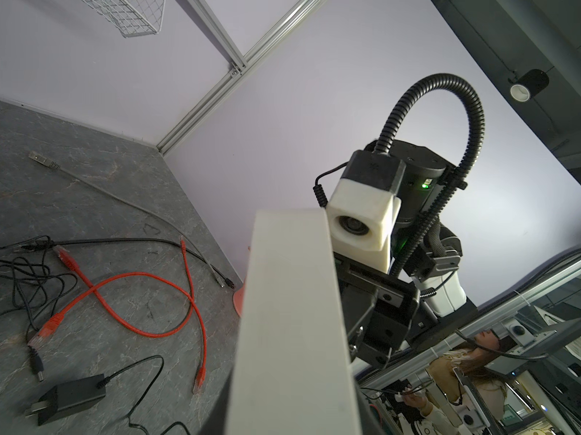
Tell me how wide the black adapter seen at (70, 397) is. (in m) -> 0.036
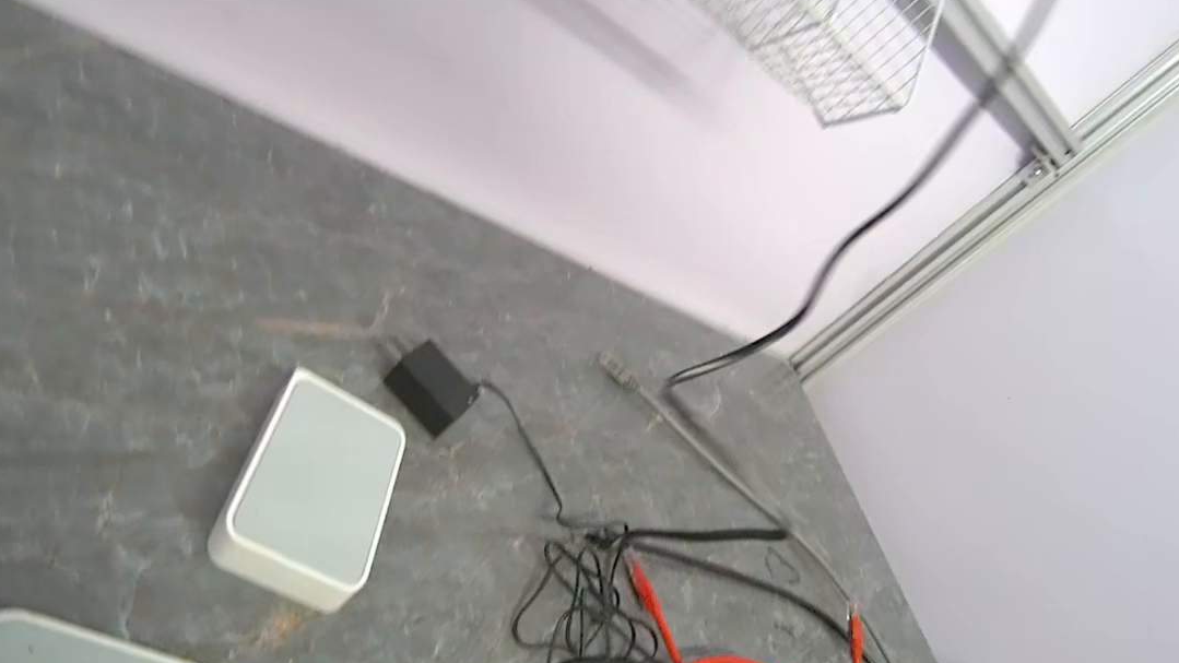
Tell me how wide the smaller white box seen at (299, 525) is. (in m) -> 0.070
